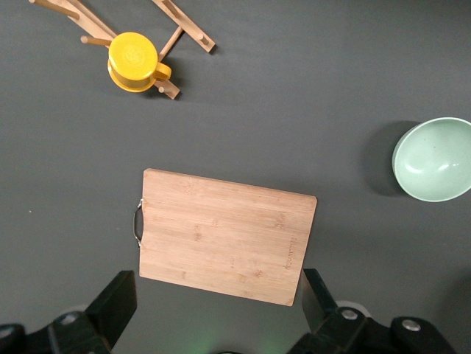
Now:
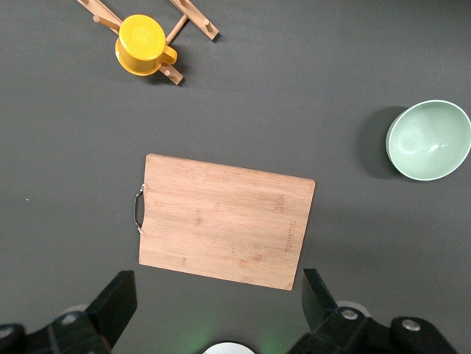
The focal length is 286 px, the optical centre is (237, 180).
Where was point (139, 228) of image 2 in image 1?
[139, 241]
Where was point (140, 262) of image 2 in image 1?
[141, 275]
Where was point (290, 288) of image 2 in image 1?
[290, 304]
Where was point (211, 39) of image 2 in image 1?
[207, 51]
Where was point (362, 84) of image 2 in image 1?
[368, 97]
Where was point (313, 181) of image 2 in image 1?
[314, 198]
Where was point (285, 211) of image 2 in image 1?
[286, 228]
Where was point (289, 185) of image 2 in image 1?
[289, 202]
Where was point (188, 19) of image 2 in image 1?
[183, 31]
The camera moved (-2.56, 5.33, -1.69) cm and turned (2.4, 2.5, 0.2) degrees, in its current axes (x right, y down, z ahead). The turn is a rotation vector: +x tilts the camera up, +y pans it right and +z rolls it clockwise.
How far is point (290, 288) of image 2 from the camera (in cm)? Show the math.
Match in image 1: (290, 304)
Lens distortion: small
Corrected for the turn = (290, 304) rotated by (-2.4, -2.5, -0.2) degrees = (279, 317)
Parallax in y = 317 - 288 = 29 px
Pixels from centre = 317 - 180 = 137 px
Depth = (focal length * move down - pixels from centre * move ahead) / parallax = (286 * 5.33 - 137 * (-1.69)) / 29 = (1524.38 - (-231.53)) / 29 = 1755.91 / 29 = 60.5 cm
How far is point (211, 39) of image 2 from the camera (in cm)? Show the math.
Match in image 1: (207, 51)
Lens distortion: small
Corrected for the turn = (207, 51) rotated by (-2.4, -2.5, -0.2) degrees = (195, 65)
Parallax in y = 65 - 39 = 26 px
Pixels from centre = 65 - 180 = -115 px
Depth = (focal length * move down - pixels from centre * move ahead) / parallax = (286 * 5.33 - (-115) * (-1.69)) / 26 = (1524.38 - 194.35) / 26 = 1330.03 / 26 = 51.2 cm
